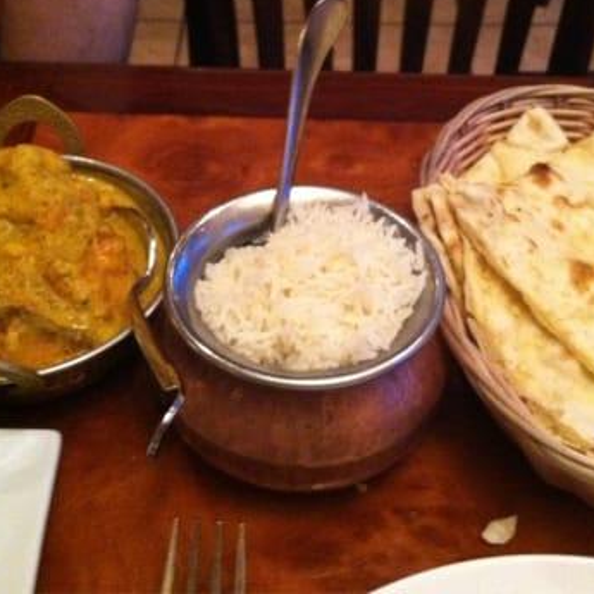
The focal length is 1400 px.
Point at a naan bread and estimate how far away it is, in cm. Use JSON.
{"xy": [517, 322], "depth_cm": 58.8}
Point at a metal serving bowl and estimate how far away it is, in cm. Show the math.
Location: (284, 402)
Endpoints: (167, 284), (405, 450)
Size in the image = √((405 - 167)² + (450 - 284)²) = 290 px
Physical size ≈ 10.9 cm
Distance from the camera = focal length · physical size / size in the image = 1400 · 10.9 / 290 = 52.6 cm
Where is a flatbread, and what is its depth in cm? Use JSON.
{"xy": [591, 288], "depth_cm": 59.7}
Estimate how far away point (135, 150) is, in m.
0.697
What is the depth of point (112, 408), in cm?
58.5
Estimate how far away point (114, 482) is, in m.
0.561
